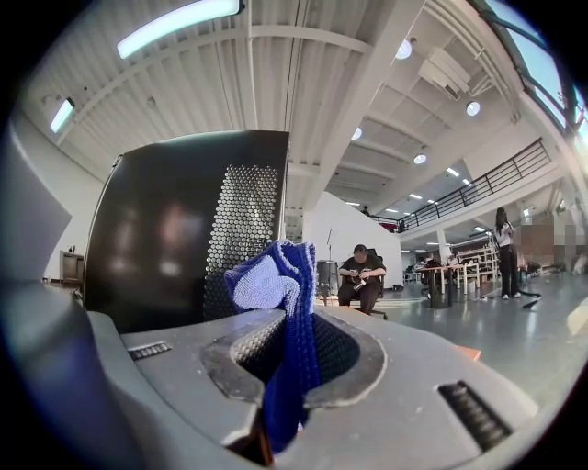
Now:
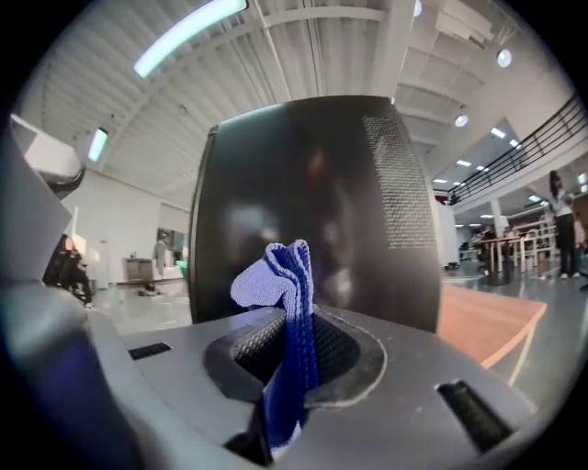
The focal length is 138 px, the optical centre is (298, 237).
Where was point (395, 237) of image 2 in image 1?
hidden
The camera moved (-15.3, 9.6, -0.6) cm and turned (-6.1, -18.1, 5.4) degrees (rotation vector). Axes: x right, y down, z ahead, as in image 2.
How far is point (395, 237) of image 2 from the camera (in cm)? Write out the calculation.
In image 1: hidden, so can't triangulate
Depth by eye ≈ 13.6 cm
